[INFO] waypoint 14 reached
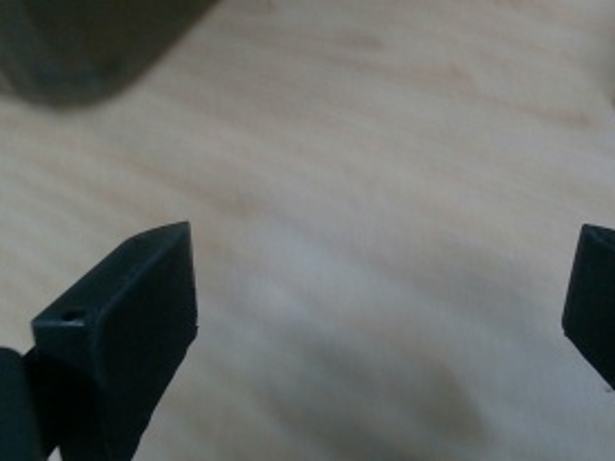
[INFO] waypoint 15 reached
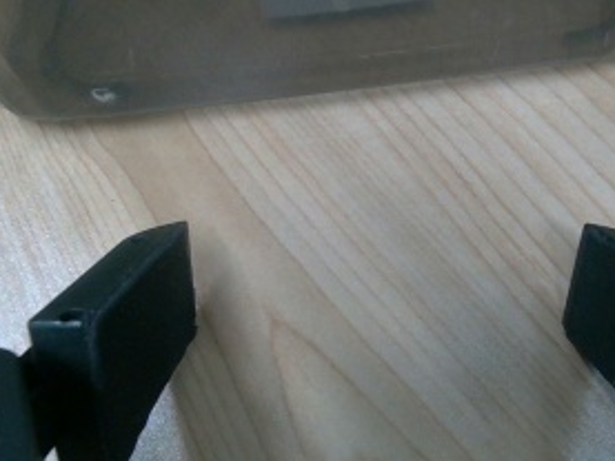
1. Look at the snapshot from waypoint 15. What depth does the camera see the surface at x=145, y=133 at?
about 5.0 inches
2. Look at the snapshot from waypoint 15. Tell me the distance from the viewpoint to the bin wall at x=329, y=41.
about 4.4 inches
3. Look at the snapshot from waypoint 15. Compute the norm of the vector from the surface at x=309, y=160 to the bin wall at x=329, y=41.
about 1.1 inches
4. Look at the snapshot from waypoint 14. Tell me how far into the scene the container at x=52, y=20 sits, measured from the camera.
about 7.3 inches
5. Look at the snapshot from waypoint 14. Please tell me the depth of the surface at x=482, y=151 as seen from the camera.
about 6.4 inches
